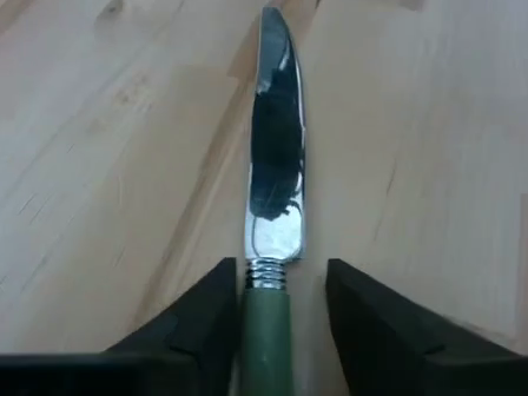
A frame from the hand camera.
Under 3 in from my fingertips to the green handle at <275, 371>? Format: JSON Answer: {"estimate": true}
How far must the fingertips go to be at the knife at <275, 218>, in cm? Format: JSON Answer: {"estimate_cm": 2.3}
